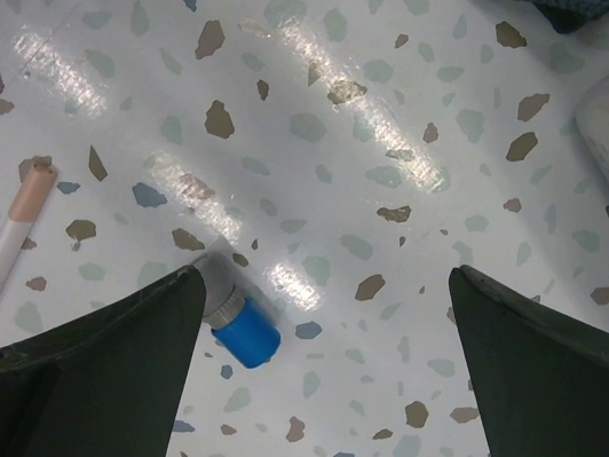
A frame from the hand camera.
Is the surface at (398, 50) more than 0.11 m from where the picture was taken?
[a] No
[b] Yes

[b]

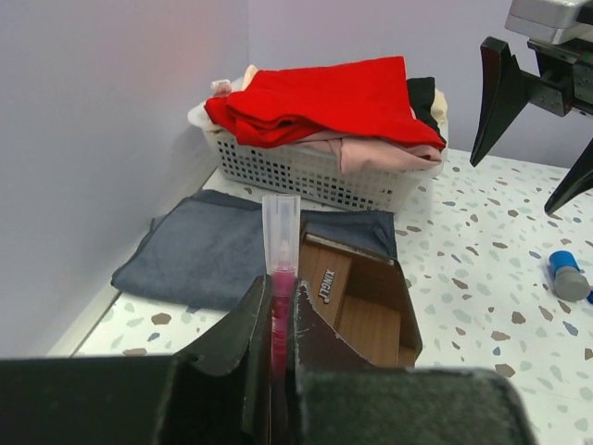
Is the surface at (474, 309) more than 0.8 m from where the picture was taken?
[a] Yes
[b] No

[b]

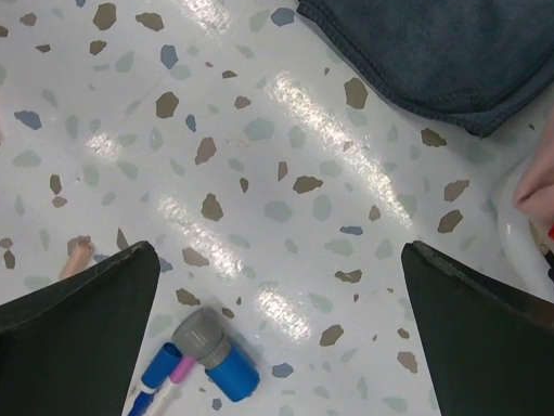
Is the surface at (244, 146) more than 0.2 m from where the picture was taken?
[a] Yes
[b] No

[a]

